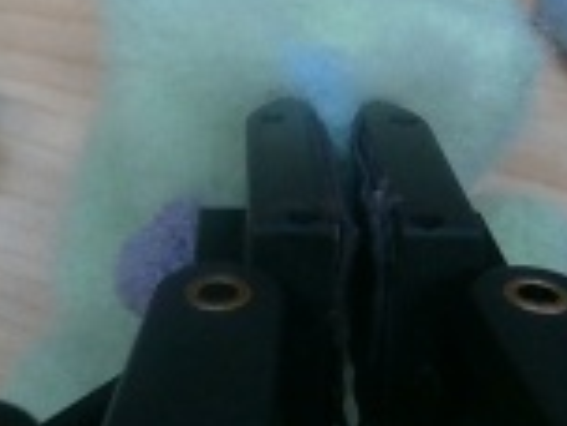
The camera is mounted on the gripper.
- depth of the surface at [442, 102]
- 9.5 cm.
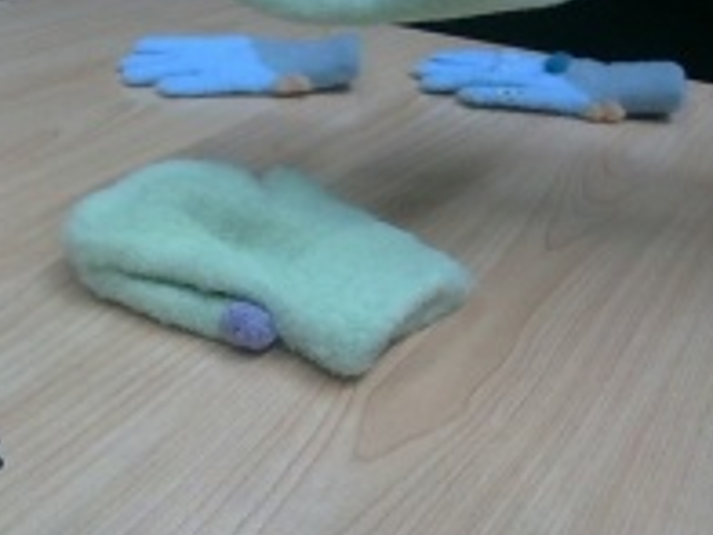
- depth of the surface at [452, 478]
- 18.6 cm.
